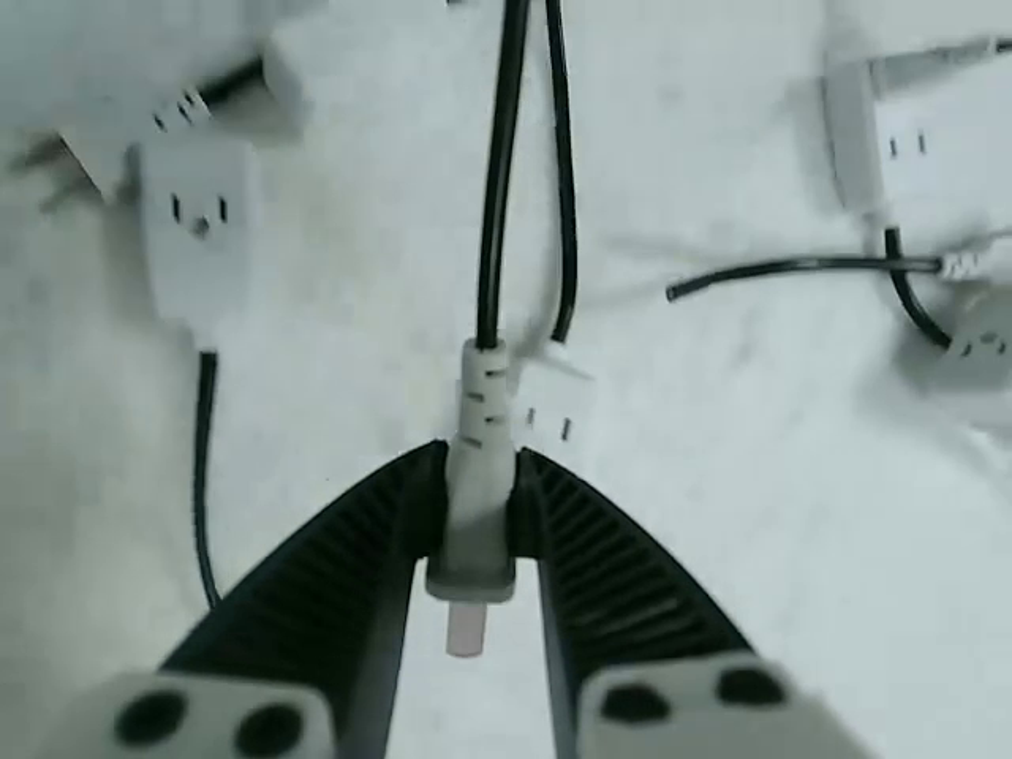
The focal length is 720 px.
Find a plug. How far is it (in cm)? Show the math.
Location: (198, 174)
Edge pixels: (198, 131), (204, 346)
Apparent span = sqrt((204 - 198)^2 + (346 - 131)^2) = 215 px
Physical span: about 6.6 cm
Depth = focal length * physical span / apparent span = 720 * 6.6 / 215 = 22.1 cm
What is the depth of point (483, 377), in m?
0.128
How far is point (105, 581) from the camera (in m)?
0.212
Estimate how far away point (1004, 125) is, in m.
0.285
